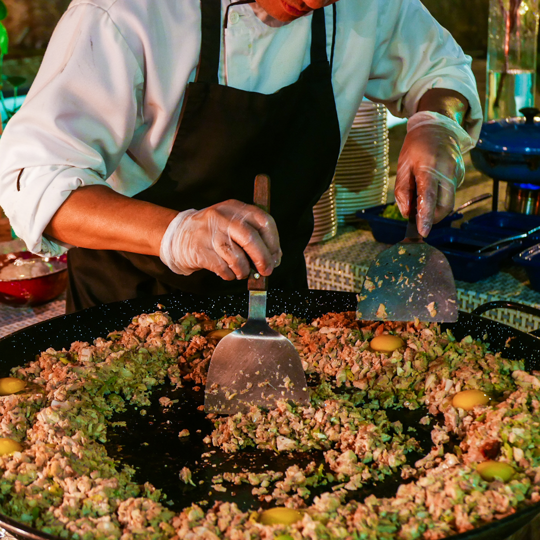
What's the metal spatula at (254,352)'s width?
A. 0.10 m
B. 0.15 m
C. 0.07 m
A
Which of the stack of white plate at (363,163) or the clear plastic glove at (431,167) is the shorter distance from the camera?
A. the stack of white plate
B. the clear plastic glove
B
Estimate the physical length of the metal spatula at (254,352) from the picture.
A. 0.14 m
B. 0.07 m
C. 0.04 m
D. 0.28 m
D
Not the length, the width: how wide is the clear plastic glove at (431,167)?
A. 0.38 m
B. 0.19 m
C. 0.09 m
D. 0.04 m
C
